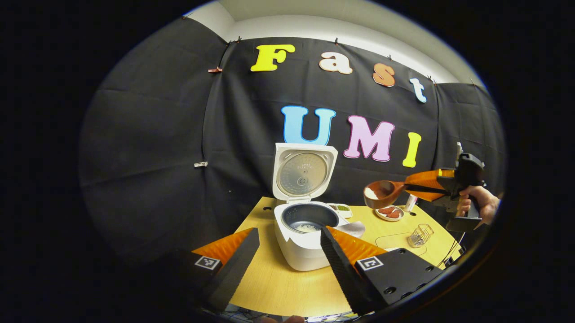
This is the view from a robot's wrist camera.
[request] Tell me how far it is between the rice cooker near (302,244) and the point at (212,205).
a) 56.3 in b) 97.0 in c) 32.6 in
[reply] c)
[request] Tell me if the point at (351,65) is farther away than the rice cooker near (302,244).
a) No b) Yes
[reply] b)
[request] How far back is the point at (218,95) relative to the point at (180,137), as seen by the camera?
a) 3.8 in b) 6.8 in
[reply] b)
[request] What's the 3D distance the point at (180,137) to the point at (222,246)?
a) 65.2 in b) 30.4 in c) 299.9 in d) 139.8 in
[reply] b)
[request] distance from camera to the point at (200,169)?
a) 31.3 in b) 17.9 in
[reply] a)
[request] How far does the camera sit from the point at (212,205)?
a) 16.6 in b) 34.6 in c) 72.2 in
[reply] b)
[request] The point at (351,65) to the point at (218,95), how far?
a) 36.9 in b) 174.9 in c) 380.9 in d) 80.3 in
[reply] a)
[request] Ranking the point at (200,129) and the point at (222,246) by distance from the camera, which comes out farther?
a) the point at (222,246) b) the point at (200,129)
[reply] b)
